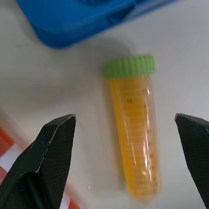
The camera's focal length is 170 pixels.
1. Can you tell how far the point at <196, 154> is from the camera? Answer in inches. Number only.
3.1
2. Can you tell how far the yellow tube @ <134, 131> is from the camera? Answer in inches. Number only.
5.3
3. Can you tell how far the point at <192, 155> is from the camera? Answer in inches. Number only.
3.2
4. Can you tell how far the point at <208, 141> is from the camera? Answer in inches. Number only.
2.7
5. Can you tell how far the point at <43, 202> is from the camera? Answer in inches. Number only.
2.5
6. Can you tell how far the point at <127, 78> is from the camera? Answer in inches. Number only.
4.8
